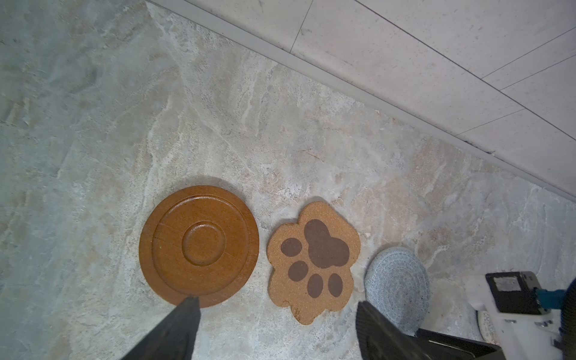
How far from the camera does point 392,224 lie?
28.2cm

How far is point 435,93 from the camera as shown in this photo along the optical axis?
0.301m

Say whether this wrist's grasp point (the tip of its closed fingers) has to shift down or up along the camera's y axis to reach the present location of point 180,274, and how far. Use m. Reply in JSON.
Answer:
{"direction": "down", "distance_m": 0.025}

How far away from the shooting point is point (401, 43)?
0.800 ft

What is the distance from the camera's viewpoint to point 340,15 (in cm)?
22.9

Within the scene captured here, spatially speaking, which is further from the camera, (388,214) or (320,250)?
(388,214)

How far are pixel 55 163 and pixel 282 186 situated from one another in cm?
21.0

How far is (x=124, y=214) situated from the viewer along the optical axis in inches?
7.42

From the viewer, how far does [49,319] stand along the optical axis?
0.165m

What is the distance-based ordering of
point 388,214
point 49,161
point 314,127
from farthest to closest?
point 388,214
point 314,127
point 49,161

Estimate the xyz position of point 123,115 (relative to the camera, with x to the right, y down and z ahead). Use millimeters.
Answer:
(-154, -67, 198)

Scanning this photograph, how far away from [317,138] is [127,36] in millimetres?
228

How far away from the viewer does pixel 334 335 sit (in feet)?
0.779

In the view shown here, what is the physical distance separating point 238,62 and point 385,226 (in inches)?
10.82

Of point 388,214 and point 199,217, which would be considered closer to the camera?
point 199,217

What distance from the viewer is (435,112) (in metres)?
0.335

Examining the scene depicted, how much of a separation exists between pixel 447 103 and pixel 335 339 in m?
0.357

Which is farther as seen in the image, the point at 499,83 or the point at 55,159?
the point at 499,83

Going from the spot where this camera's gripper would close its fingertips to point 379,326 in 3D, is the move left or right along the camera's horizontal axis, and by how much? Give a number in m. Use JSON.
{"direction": "right", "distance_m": 0.037}

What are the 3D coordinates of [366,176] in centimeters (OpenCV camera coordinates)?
(11.8, -1.4, 27.8)

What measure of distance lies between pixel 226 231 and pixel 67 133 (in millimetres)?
166

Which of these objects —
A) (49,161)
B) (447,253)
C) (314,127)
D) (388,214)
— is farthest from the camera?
(447,253)

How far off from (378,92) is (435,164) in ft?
0.464

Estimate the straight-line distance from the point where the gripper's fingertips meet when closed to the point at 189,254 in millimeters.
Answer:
134

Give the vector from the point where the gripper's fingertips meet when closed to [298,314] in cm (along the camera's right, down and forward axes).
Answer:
(2.0, 8.0, 12.8)

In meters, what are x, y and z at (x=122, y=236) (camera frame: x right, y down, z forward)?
(-0.146, 0.041, 0.186)

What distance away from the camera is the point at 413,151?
1.018ft
